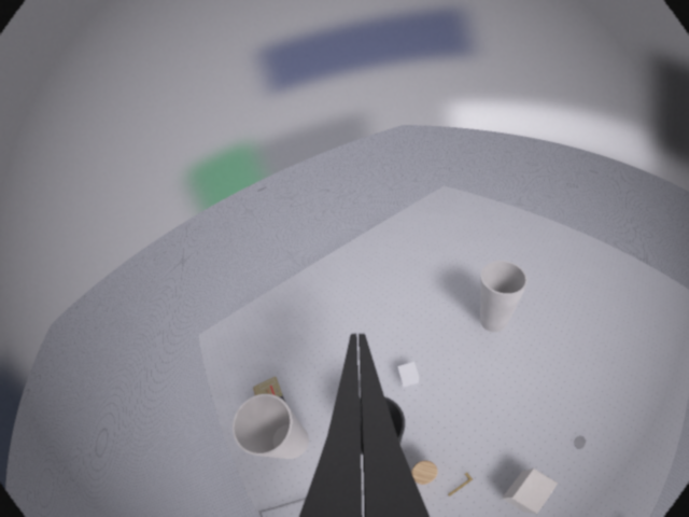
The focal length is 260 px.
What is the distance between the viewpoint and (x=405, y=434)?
30.2cm

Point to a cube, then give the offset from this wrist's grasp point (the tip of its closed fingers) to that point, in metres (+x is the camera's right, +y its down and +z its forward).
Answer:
(408, 374), offset (0.092, 0.140, 0.238)

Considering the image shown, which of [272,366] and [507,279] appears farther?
[272,366]

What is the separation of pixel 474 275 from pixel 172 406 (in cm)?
156.2

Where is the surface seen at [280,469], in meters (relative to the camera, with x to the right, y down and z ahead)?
(-0.098, 0.323, 0.290)

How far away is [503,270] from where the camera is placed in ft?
1.239

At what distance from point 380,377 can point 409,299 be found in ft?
0.591

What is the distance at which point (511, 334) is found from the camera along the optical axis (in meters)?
0.373

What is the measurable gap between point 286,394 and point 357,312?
218mm

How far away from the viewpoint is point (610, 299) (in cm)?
32.3

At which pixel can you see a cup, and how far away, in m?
(269, 429), 0.332 m

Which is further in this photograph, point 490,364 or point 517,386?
point 490,364

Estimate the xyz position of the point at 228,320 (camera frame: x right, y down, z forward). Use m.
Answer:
(-0.297, 0.159, 0.596)

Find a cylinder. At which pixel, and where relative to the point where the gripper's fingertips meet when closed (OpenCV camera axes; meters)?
(424, 472), offset (0.091, 0.221, 0.104)

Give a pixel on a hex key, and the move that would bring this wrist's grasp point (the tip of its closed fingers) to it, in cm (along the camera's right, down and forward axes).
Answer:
[464,484], offset (15.0, 25.7, 9.6)

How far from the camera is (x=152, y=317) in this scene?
69.26 inches

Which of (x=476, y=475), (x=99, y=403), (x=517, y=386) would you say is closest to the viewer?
(x=476, y=475)

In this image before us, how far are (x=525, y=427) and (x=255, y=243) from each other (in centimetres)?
232.2

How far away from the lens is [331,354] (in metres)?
0.452

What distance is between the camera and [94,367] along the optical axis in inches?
53.76

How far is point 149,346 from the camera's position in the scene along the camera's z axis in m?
1.468
